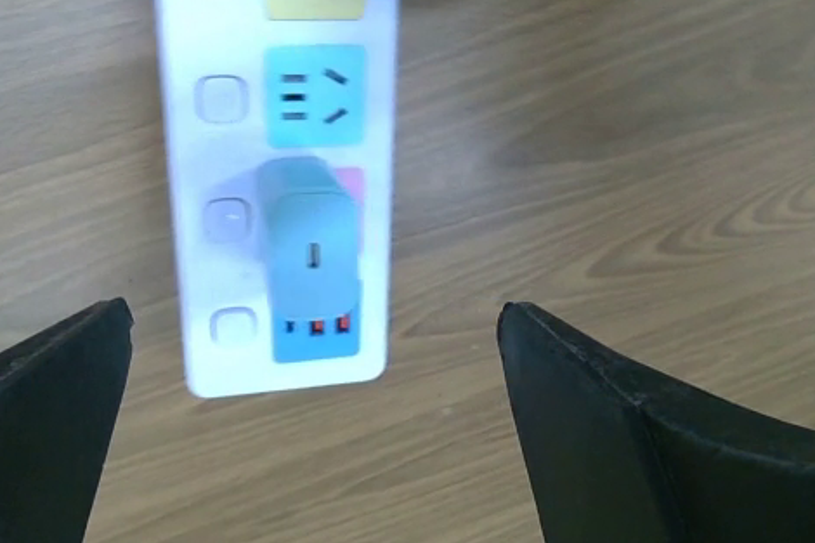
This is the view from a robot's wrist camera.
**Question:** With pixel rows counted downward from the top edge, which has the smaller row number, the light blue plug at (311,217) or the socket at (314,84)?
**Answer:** The socket.

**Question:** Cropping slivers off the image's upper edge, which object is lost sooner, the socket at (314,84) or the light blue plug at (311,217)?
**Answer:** The socket.

